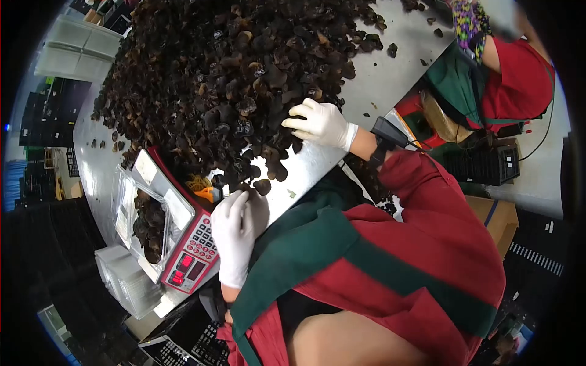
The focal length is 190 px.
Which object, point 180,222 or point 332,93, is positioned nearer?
point 180,222

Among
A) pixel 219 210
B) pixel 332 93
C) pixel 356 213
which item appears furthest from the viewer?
pixel 332 93

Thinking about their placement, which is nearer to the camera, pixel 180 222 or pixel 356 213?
pixel 356 213

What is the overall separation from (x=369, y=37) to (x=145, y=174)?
26.54 inches

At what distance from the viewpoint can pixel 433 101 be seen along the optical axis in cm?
57.8

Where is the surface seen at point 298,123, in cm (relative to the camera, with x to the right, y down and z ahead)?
(1.6, -10.3, 34.0)

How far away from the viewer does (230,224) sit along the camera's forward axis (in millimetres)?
292

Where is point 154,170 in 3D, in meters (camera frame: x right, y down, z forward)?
(-0.301, -0.019, 0.335)

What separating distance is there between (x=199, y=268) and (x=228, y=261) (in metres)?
0.176

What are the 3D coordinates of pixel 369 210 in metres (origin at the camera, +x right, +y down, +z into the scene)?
(0.129, 0.050, 0.282)

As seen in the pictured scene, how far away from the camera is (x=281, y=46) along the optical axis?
0.339 meters

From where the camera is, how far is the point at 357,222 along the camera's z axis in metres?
0.225

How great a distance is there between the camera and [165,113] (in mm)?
425

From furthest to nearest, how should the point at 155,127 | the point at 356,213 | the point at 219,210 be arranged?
the point at 155,127 > the point at 219,210 > the point at 356,213

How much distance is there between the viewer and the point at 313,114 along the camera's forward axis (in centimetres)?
32.6

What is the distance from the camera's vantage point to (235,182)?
0.416 metres

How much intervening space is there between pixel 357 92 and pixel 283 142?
216mm

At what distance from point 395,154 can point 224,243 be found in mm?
345

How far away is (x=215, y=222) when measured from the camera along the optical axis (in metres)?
0.313

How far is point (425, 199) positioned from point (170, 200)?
478 millimetres

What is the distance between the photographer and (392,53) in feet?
1.204

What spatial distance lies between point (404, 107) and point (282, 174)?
0.871 m

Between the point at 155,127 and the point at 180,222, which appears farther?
the point at 155,127
